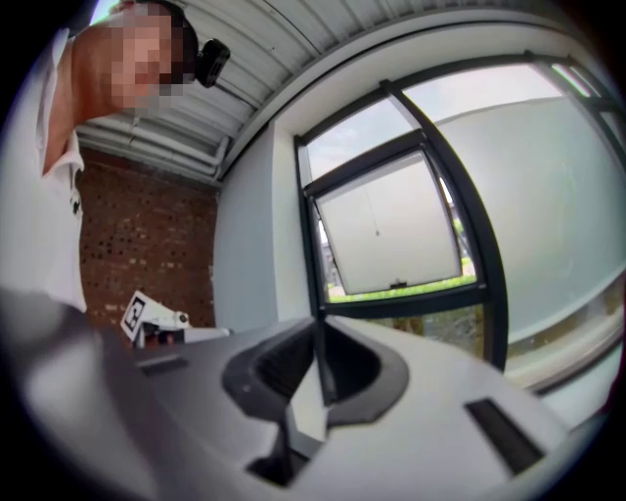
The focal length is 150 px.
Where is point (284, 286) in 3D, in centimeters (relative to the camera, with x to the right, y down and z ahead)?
(-16.8, 21.2, 73.8)

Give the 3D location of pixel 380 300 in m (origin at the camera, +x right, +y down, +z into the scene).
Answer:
(0.310, 0.269, 0.653)

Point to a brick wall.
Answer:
(148, 234)

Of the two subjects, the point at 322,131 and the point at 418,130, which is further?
the point at 322,131

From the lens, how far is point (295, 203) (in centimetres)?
101.3

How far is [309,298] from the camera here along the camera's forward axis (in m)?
0.86

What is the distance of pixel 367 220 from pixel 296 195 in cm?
53.7

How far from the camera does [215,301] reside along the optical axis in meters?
1.26

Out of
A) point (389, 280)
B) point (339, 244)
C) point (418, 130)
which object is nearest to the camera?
point (418, 130)

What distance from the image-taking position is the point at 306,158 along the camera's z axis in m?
1.27

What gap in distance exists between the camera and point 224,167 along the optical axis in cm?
155.2

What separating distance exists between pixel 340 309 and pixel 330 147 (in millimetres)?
1293

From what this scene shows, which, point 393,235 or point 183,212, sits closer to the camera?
point 393,235

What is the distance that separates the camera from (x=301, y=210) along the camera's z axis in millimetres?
1021

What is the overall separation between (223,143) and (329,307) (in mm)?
1989

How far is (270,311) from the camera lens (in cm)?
69.2

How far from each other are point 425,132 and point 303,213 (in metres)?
0.90

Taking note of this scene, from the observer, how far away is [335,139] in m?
1.14
